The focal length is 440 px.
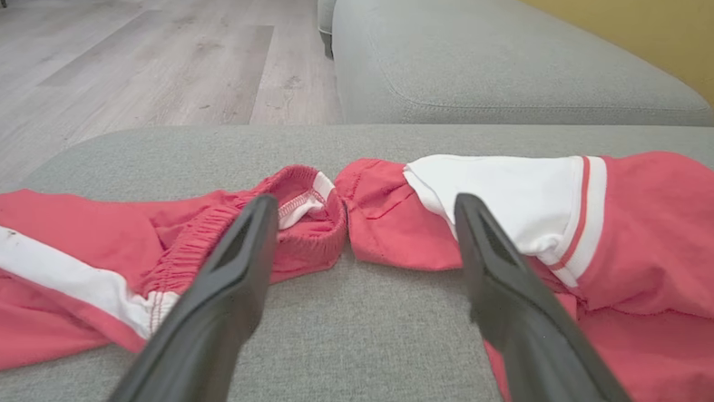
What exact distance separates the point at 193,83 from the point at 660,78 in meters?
1.367

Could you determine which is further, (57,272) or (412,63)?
(412,63)

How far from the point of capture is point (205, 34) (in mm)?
2044

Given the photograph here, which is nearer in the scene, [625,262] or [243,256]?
[243,256]

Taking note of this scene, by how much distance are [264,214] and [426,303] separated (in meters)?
0.173

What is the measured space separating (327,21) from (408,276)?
66.56 inches

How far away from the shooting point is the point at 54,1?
2.520 m

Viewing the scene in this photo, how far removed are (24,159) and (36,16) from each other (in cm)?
165.5

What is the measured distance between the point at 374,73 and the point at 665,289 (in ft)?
1.989

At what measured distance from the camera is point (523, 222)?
0.769ft

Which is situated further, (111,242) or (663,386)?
(111,242)

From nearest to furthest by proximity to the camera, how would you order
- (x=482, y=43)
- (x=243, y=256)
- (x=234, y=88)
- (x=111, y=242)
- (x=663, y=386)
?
1. (x=243, y=256)
2. (x=663, y=386)
3. (x=111, y=242)
4. (x=482, y=43)
5. (x=234, y=88)

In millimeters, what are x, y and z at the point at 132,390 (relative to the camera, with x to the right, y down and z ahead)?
(-30, 26, 61)

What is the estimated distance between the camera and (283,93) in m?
1.484

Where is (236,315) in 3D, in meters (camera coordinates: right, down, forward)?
(-0.021, 0.020, 0.078)

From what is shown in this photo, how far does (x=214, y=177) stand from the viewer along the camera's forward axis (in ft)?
1.173

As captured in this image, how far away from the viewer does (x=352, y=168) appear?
13.13 inches

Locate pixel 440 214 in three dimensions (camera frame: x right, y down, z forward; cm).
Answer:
(5.1, 0.8, 27.1)

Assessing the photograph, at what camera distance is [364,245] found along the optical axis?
266 millimetres

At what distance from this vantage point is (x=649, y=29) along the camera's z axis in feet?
2.855

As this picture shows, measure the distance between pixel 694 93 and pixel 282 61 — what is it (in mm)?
1430

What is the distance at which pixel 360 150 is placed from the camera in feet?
1.326

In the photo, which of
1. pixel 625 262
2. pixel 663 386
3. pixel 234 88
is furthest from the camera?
pixel 234 88
